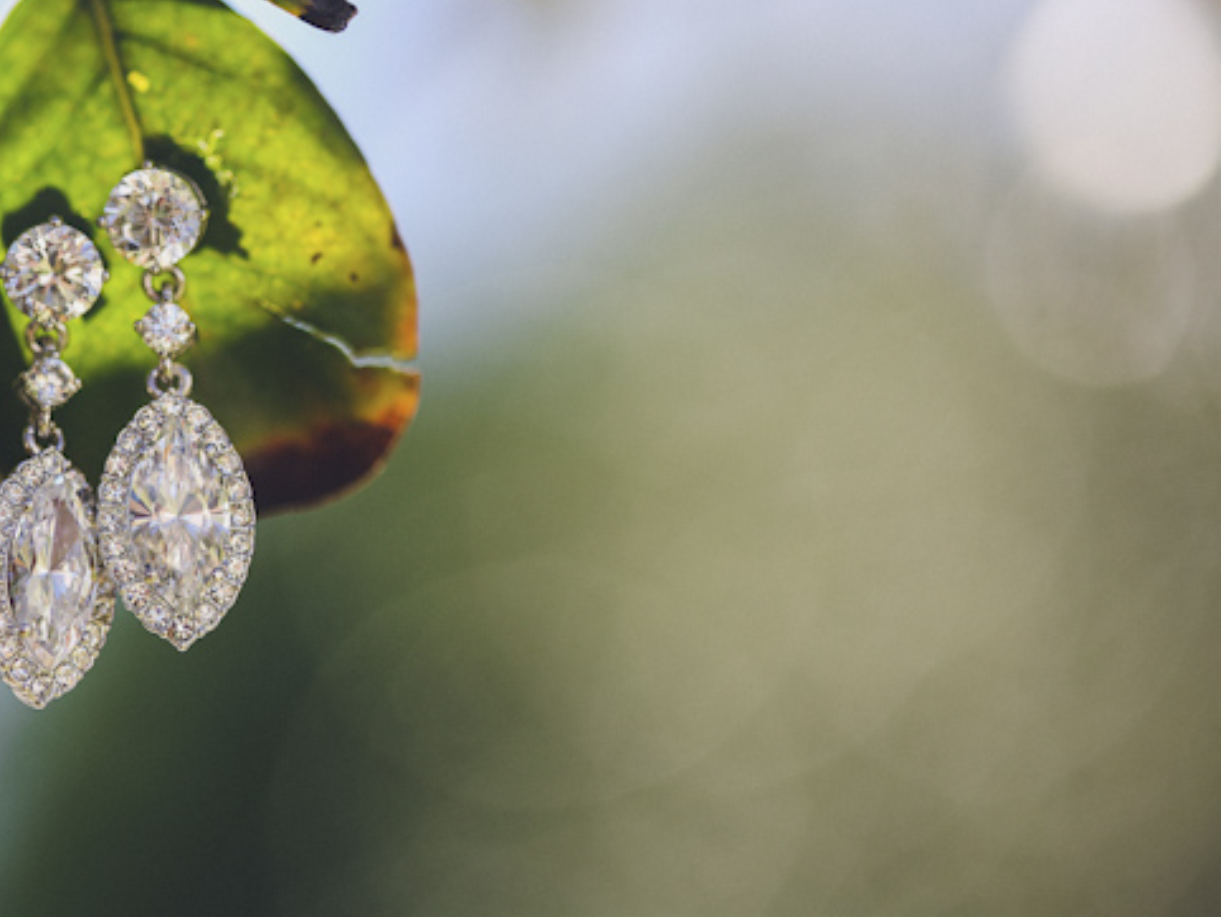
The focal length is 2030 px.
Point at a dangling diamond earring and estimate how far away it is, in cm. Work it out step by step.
Position in the image: (46, 492)
Opposite edges: (36, 705), (56, 219)
Size in pixels = √((56 - 36)² + (705 - 219)²) = 486 px
Actual size ≈ 2.9 cm
Depth = focal length · actual size / size in pixels = 2030 · 2.9 / 486 = 12.1 cm
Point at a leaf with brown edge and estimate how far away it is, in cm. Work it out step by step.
Position in the image: (252, 259)
Opposite edges: (13, 11), (368, 472)
Size in pixels = √((368 - 13)² + (472 - 11)²) = 582 px
Actual size ≈ 3.5 cm
Depth = focal length · actual size / size in pixels = 2030 · 3.5 / 582 = 12.2 cm
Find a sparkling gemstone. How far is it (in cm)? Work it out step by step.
Position in the image: (178, 515)
Opposite edges: (170, 419), (188, 614)
Size in pixels = √((188 - 170)² + (614 - 419)²) = 196 px
Actual size ≈ 1.2 cm
Depth = focal length · actual size / size in pixels = 2030 · 1.2 / 196 = 12.4 cm
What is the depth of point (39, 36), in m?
0.123
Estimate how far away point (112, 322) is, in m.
0.127
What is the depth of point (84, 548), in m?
0.124
